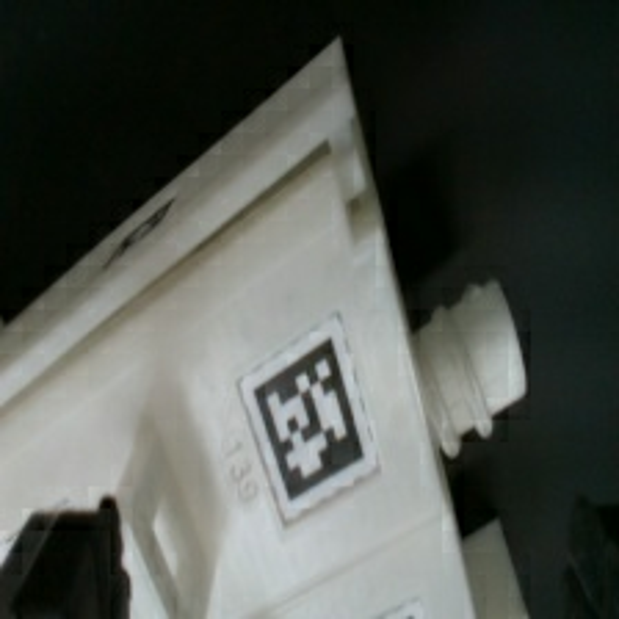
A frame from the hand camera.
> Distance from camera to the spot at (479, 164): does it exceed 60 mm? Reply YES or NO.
YES.
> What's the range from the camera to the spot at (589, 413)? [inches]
6.4 in.
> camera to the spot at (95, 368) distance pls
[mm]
101 mm.
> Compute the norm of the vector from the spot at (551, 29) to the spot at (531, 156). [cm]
2.2 cm.
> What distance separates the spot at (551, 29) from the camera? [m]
0.134 m.
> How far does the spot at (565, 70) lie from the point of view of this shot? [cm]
13.7 cm.
